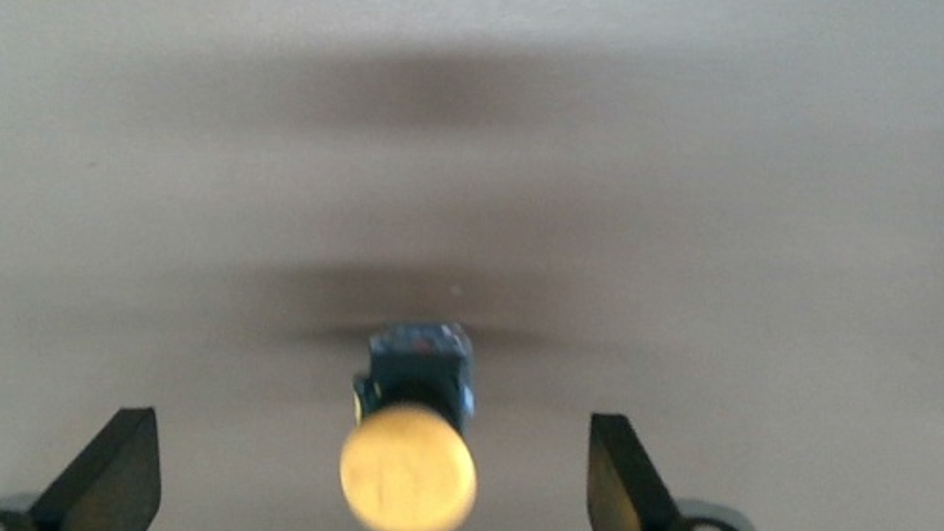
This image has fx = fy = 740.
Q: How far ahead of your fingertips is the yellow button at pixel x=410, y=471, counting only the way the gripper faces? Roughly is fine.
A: 4 centimetres
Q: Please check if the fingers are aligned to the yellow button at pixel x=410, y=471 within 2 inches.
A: yes
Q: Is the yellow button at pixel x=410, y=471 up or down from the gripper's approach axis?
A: down
